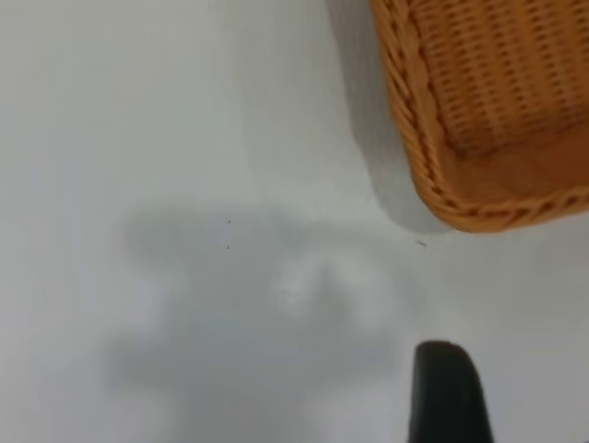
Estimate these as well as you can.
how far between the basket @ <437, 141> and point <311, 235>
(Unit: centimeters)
9.6 cm

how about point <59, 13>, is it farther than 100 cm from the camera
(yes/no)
no

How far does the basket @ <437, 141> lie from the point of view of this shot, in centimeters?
46.4 cm

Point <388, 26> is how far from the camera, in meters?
0.416 m

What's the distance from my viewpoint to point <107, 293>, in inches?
19.8 in

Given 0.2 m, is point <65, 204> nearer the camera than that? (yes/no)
no

